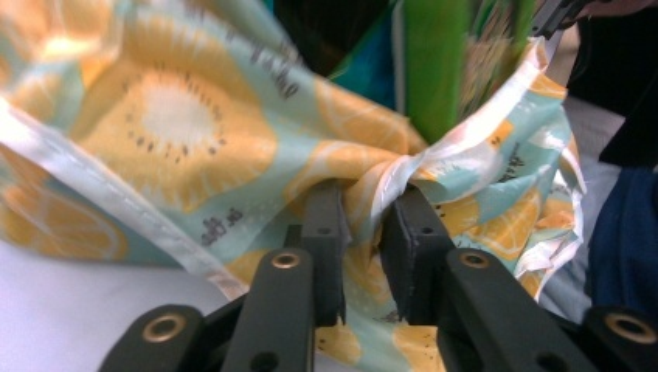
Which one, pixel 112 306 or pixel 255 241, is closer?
pixel 255 241

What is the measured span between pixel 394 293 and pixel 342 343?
2.6cm

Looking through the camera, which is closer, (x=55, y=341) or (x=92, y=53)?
(x=92, y=53)

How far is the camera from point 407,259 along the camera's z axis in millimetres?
74

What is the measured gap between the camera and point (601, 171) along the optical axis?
1.142ft

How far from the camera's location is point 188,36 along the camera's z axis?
0.086 m

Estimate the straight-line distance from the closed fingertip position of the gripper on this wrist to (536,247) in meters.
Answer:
0.101

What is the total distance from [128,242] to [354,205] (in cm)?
7.8

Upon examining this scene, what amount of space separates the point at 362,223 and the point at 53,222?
0.315 feet

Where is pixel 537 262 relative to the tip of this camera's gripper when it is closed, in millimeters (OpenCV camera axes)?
(85, 27, 39)

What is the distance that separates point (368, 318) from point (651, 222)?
307 millimetres

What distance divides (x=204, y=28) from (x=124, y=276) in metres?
0.087

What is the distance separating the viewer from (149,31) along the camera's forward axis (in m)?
0.083

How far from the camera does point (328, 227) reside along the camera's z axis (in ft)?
0.247

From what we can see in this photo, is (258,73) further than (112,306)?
No

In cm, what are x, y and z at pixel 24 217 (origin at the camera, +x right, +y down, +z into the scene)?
(-9.6, 1.0, 10.5)

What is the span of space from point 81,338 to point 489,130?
5.86 inches

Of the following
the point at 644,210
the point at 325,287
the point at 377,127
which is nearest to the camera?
the point at 325,287

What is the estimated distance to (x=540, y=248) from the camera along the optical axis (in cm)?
15.9

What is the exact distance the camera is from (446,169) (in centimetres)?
9.7

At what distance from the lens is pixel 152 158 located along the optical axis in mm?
81

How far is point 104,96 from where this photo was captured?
0.079 m

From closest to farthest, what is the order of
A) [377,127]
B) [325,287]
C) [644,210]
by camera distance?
1. [325,287]
2. [377,127]
3. [644,210]

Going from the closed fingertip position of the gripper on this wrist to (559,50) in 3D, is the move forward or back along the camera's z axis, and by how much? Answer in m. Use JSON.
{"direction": "forward", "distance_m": 0.217}

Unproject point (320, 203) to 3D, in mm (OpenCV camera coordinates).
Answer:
(-2, 4, 85)

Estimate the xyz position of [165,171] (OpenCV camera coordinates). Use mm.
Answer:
(-40, -4, 81)

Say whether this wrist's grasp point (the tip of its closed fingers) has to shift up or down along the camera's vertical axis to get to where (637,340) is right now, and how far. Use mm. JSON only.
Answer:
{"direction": "down", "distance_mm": 18}
